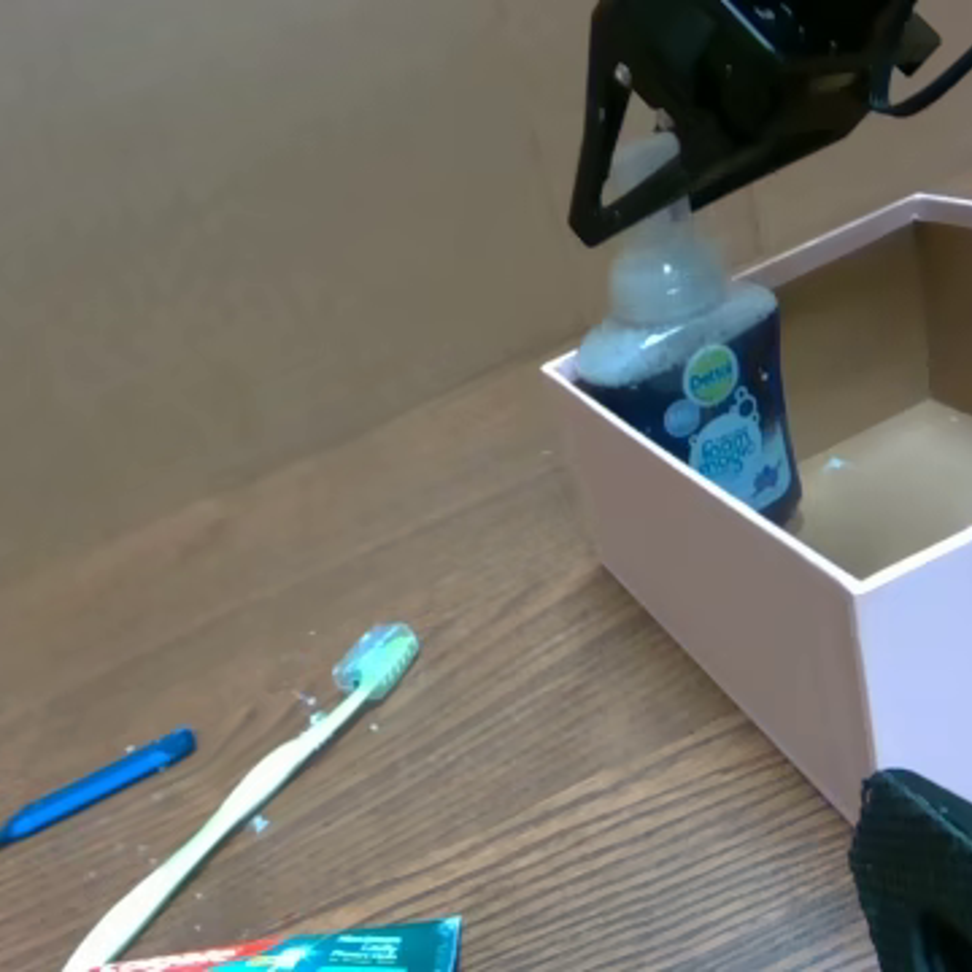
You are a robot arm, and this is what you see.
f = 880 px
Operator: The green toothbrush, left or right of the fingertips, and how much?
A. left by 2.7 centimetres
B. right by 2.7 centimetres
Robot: A
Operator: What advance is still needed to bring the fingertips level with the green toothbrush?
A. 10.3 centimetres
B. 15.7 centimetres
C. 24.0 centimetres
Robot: C
